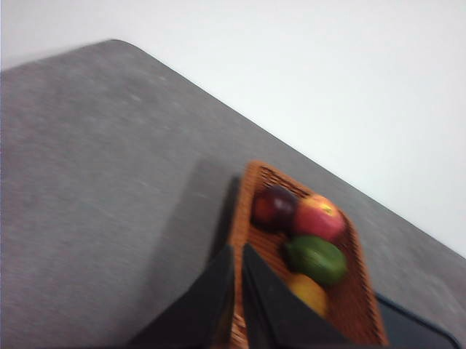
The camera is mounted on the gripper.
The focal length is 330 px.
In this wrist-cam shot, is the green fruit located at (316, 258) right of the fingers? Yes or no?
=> Yes.
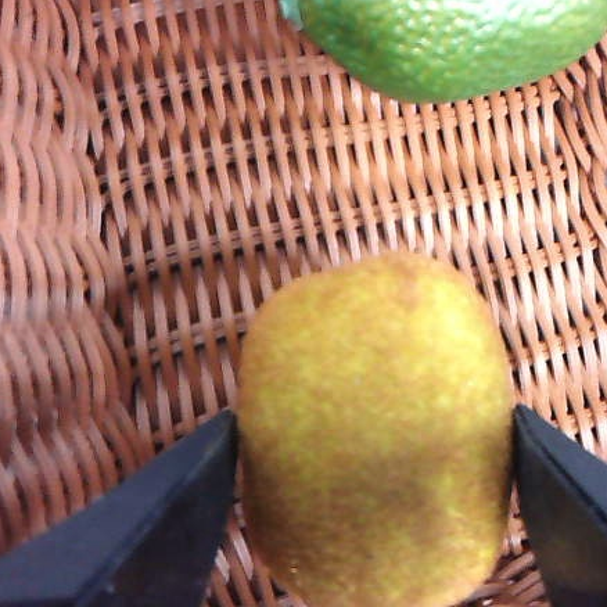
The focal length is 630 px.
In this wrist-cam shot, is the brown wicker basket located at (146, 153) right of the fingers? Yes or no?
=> No.
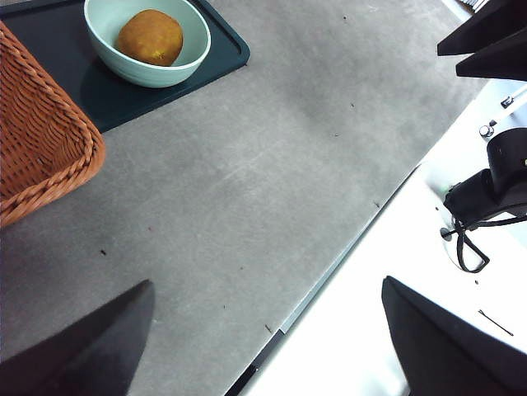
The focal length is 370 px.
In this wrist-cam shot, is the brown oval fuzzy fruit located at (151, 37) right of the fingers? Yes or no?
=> No.
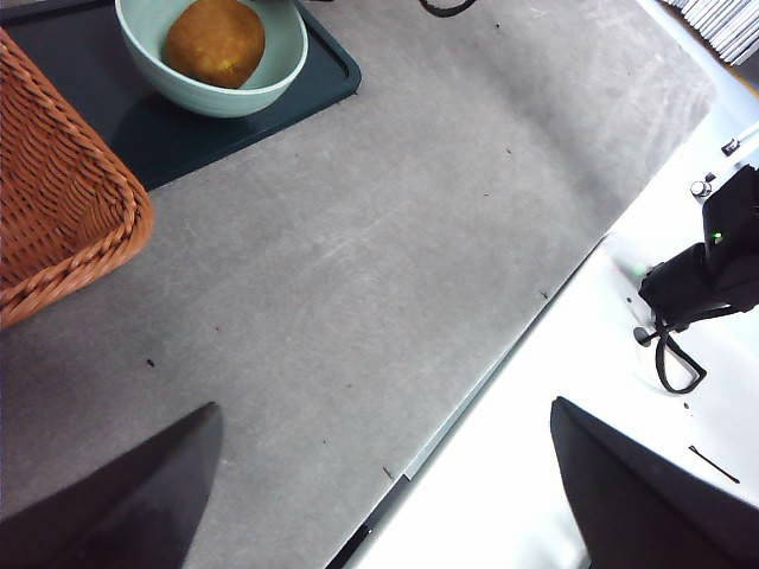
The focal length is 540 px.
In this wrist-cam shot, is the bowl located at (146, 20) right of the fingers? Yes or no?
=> No.
